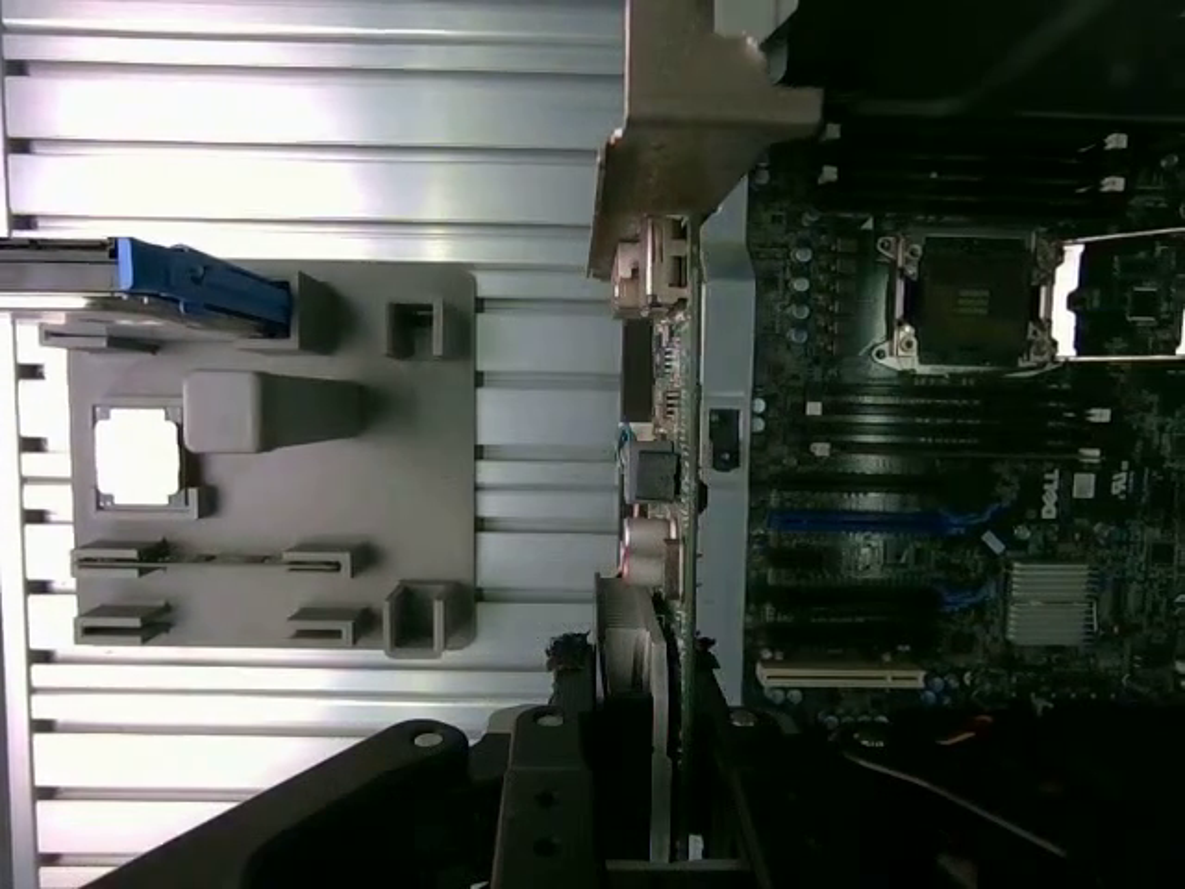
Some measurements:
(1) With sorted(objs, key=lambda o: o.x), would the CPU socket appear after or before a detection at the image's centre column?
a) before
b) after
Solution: b
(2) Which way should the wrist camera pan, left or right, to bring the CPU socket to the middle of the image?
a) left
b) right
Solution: b
